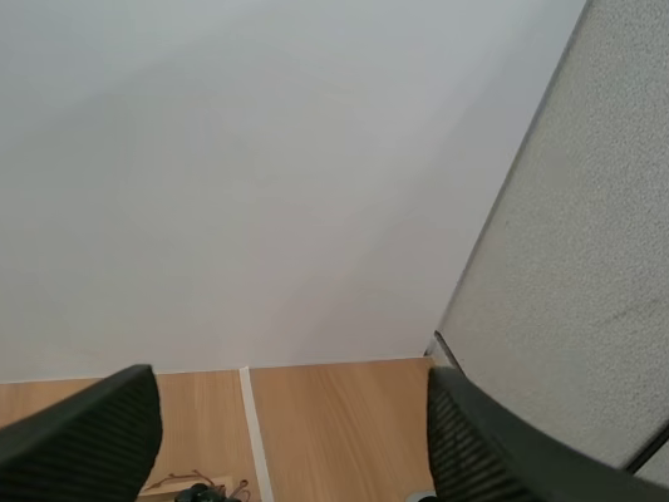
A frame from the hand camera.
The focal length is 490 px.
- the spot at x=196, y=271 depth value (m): 0.50
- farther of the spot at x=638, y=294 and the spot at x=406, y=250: spot at x=406, y=250
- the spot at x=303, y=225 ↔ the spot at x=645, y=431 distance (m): 0.36
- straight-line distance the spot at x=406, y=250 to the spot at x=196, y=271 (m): 0.24
